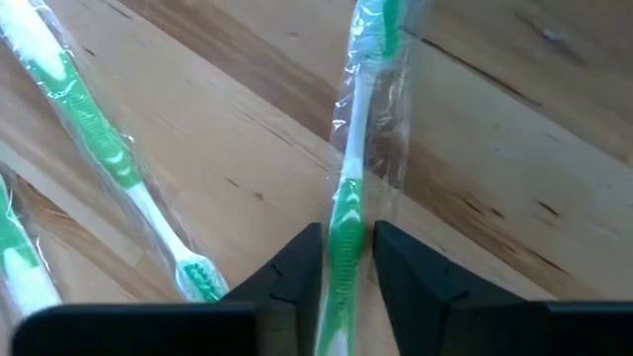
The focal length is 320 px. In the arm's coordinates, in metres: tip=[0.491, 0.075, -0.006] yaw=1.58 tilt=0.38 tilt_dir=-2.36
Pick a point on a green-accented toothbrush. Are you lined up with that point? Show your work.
Green-accented toothbrush: at (32, 290)
Spot straight below the gripper: (353, 232)
Error right in the picture: about -0.130 m
Error up in the picture: about -0.030 m
Picture right, in the arm's axes = (cos(yaw), sin(yaw)) = (cos(1.58), sin(1.58)) = (-0.009, 1.000)
Picture up, in the arm's axes = (-sin(yaw), cos(yaw)) = (-1.000, -0.009)
Move = error right * picture right + error up * picture up = -0.130 * (-0.009, 1.000) + (-0.030) * (-1.000, -0.009) = (0.031, -0.130) m
Target = tip + move = (0.491, 0.075) + (0.031, -0.130) = (0.522, -0.055) m
Distance to move = sqrt(0.031^2 + (-0.130)^2) = 0.134 m
Lined up (within 0.02 m)? 0.134 >= 0.02, so no
